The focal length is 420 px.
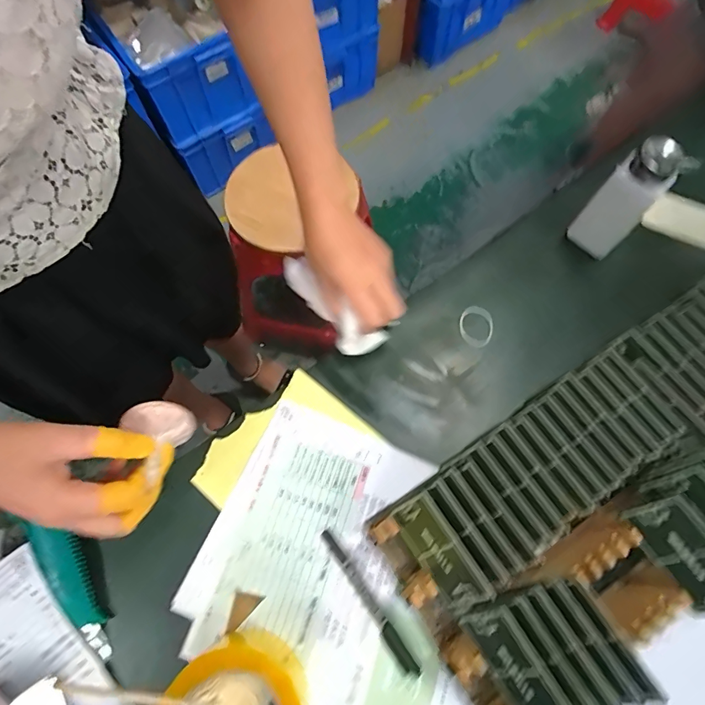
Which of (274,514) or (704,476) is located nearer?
(704,476)

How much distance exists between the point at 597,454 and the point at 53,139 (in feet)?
1.650

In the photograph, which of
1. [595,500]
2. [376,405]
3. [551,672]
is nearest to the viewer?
[551,672]

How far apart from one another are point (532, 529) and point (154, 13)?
1377 mm

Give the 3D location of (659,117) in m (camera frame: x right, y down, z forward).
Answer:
(0.797, -0.608, 1.079)

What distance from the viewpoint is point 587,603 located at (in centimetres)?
28.0

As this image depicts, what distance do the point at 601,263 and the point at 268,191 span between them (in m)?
0.624

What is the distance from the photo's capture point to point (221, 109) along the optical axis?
3.899ft

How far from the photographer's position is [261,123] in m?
1.303

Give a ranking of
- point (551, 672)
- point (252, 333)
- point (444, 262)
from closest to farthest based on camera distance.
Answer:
point (551, 672)
point (252, 333)
point (444, 262)

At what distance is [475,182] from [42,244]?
4.578 ft

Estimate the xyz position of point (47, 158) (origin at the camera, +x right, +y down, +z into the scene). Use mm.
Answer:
(-254, -162, 347)

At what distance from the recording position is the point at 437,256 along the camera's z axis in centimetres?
135.6

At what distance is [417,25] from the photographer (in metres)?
1.618

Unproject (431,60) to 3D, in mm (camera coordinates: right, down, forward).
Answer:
(319, -1175, 1677)

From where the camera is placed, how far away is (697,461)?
31.8 cm

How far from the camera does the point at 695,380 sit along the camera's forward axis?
13.13 inches

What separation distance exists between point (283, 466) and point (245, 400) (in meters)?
0.775

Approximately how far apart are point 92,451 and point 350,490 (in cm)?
22.8

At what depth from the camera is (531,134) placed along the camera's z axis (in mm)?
1568

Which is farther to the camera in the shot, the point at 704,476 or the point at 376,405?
the point at 376,405

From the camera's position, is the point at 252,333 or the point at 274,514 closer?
the point at 274,514

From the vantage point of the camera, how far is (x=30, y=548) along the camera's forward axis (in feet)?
1.250
